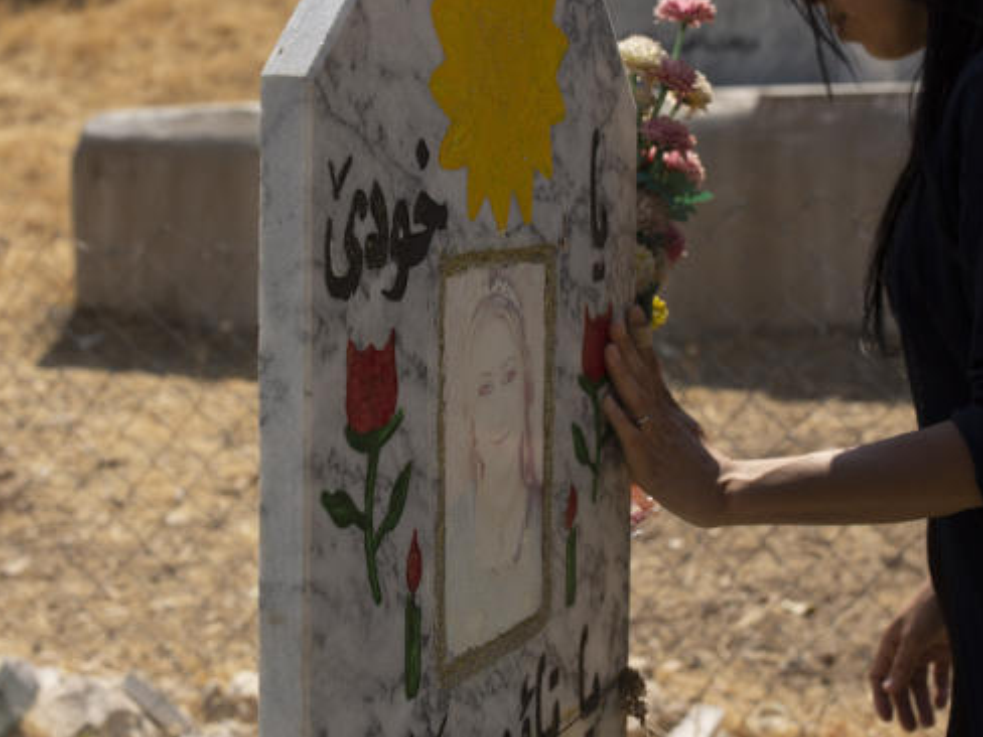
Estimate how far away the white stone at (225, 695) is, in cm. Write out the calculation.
Edges: (200, 700), (258, 700)
Physical size ~ 12.5 cm
Apparent size = 258 - 200 = 58 px
Focal length ~ 1620 px
Distance from the camera = focal length * physical size / apparent size = 1620 * 12.5 / 58 = 349.1 cm
